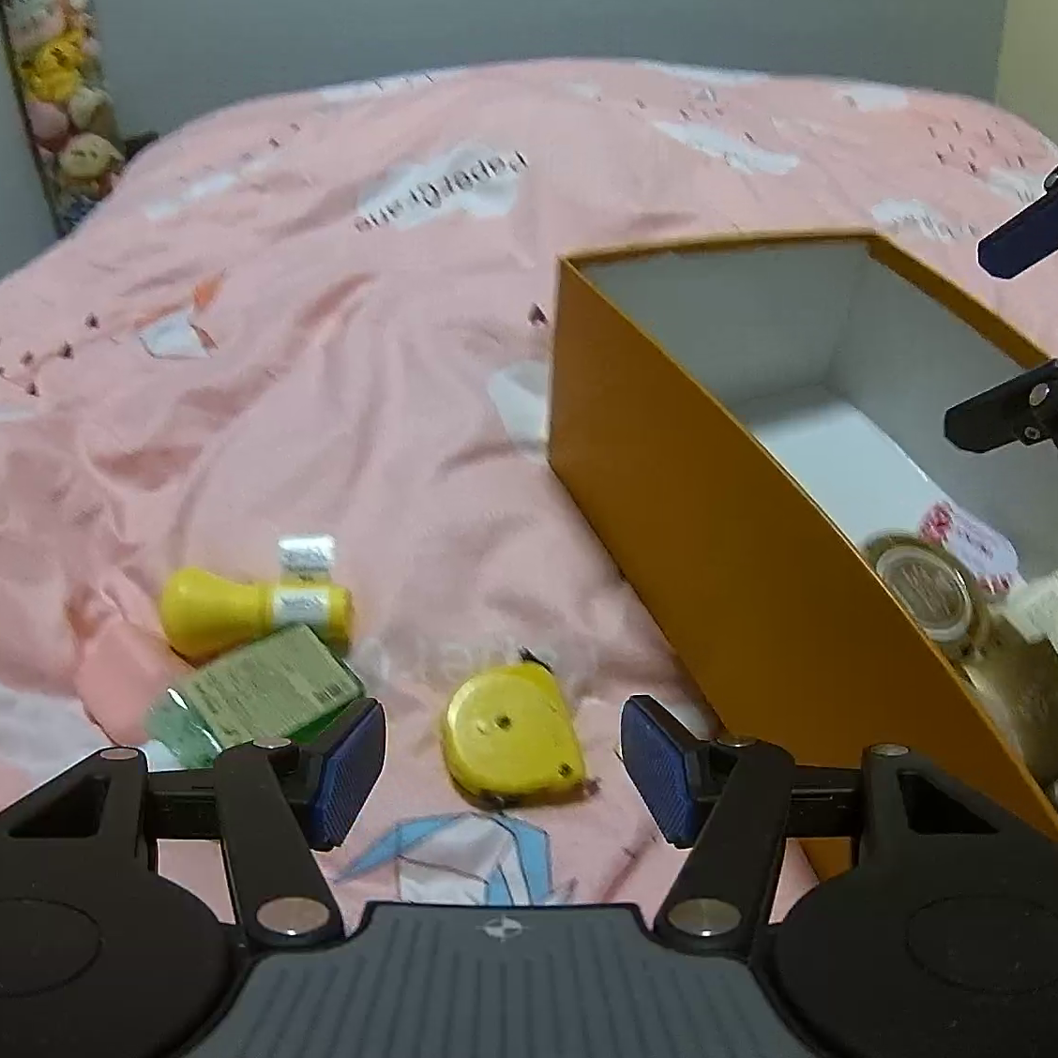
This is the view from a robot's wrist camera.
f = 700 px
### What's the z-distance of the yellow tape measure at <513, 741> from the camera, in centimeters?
25.4 cm.

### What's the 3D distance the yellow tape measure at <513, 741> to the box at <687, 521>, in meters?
0.103 m.

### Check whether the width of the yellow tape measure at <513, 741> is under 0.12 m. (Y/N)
Y.

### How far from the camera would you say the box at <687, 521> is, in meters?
0.248 m.

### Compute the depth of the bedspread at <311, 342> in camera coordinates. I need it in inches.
16.1 in.

